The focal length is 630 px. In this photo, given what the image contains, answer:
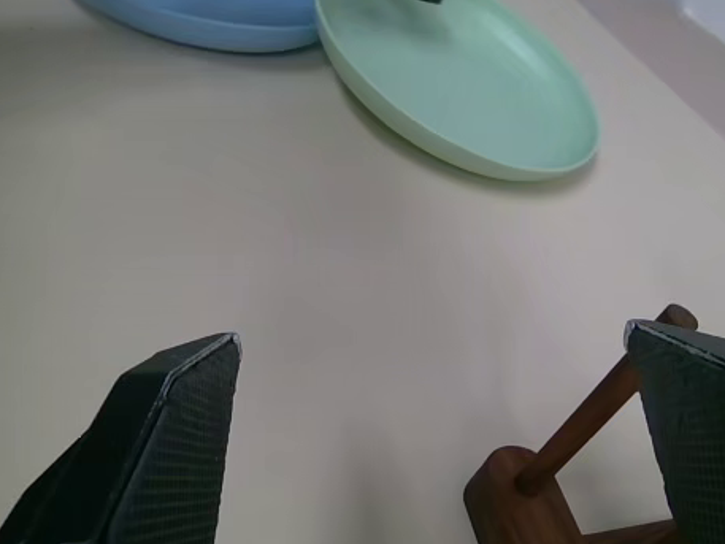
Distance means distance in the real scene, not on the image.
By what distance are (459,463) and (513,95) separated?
283 mm

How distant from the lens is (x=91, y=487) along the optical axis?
6.0 centimetres

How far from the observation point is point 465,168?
1.088 ft

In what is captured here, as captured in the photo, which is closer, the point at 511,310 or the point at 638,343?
the point at 638,343

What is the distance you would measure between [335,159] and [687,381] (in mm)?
255

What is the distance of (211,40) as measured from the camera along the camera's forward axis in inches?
12.92

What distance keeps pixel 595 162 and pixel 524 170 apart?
0.089 m

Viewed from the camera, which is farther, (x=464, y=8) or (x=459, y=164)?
(x=464, y=8)

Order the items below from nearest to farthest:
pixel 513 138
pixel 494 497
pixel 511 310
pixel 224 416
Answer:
pixel 224 416, pixel 494 497, pixel 511 310, pixel 513 138

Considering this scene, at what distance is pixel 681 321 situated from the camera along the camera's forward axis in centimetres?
14.0

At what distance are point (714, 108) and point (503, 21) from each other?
0.214 metres

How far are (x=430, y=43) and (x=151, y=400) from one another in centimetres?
39.8

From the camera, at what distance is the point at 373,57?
38.6cm

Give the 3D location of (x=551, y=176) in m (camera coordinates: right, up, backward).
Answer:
(0.103, 0.052, -0.341)

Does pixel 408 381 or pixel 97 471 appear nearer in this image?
pixel 97 471

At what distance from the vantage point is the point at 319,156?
31.8 centimetres

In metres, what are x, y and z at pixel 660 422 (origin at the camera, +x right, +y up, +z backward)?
(0.044, -0.022, -0.090)

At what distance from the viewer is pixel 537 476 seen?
185 millimetres

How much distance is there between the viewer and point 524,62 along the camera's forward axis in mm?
452

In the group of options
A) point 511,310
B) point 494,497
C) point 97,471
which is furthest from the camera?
point 511,310

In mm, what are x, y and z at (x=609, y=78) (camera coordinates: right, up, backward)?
(200, 156, -508)

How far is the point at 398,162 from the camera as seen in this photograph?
1.087ft

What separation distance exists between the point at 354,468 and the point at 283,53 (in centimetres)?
26.1
